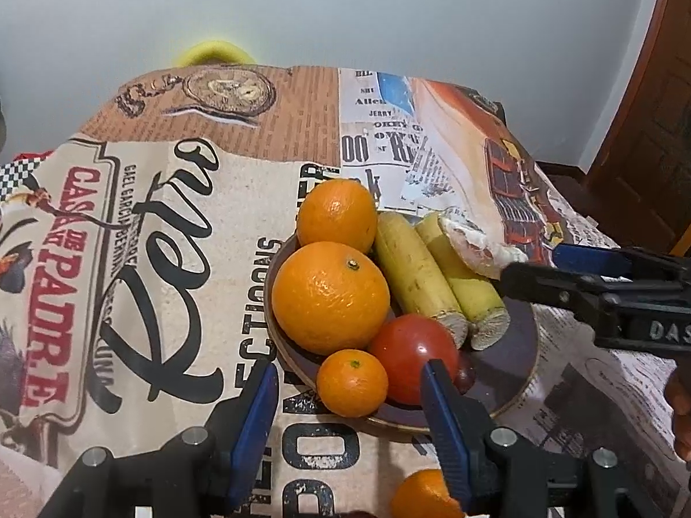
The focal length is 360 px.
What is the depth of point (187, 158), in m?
0.307
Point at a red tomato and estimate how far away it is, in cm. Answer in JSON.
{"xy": [406, 342], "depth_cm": 17.7}
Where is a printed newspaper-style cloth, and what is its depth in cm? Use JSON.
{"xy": [142, 240], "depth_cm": 23.2}
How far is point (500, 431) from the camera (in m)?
0.075
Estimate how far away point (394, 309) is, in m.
0.243
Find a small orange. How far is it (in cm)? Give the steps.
Position in the image: (339, 211)
Opposite edges: (299, 209), (376, 218)
Size in pixels = √((376 - 299)² + (218 - 209)²) = 78 px
Real size ≈ 5.3 cm
Depth = focal length · real size / size in pixels = 360 · 5.3 / 78 = 24.5 cm
